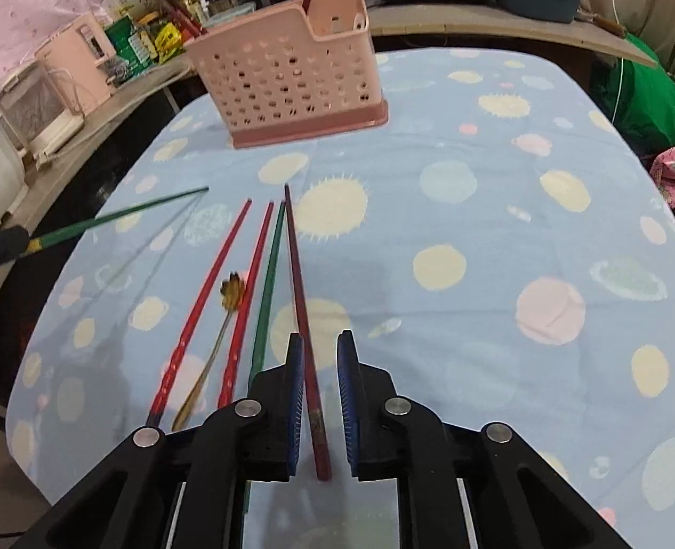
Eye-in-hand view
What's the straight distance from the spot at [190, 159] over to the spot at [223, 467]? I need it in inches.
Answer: The distance is about 16.1 in.
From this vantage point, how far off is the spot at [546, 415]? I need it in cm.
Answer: About 13.9 cm from the camera.
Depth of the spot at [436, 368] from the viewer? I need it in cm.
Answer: I'd say 17.2 cm.
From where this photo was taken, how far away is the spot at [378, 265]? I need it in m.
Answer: Somewhere near 0.220 m.
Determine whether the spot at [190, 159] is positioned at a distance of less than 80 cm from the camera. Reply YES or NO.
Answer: YES.
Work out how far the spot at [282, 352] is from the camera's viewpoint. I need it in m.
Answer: 0.200 m or so.
